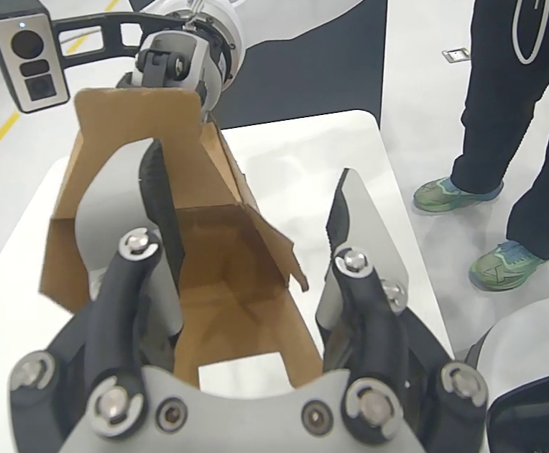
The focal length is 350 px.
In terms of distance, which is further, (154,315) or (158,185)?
(158,185)

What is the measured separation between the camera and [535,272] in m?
1.052

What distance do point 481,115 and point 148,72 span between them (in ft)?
3.115

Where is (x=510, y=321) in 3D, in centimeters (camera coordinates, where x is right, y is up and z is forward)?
(45.4, -18.2, 71.1)

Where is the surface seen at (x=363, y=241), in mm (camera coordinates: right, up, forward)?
(25, -4, 100)

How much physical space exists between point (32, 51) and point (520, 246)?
46.53 inches

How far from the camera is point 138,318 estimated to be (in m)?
0.075

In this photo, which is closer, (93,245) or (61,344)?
(61,344)

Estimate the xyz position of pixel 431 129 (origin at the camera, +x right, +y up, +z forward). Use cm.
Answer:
(66.9, 41.0, 146.5)

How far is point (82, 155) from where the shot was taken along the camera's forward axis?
0.127 m

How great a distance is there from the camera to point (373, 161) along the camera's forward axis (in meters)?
0.486

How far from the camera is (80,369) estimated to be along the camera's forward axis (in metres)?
0.071

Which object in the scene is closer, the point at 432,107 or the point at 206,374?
the point at 206,374

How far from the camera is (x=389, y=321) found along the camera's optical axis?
80mm

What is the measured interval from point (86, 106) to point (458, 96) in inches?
70.19

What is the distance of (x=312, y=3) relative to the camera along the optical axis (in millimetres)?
280

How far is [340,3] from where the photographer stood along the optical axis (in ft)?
0.955

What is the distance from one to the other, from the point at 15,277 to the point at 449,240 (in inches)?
45.83

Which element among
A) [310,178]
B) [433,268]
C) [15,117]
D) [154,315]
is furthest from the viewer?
[15,117]

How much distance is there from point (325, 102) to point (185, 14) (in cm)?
102.3

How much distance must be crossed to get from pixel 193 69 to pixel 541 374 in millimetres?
750

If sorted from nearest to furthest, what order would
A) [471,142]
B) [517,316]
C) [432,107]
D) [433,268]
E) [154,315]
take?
1. [154,315]
2. [517,316]
3. [471,142]
4. [433,268]
5. [432,107]

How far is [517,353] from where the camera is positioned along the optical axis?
66.7 cm
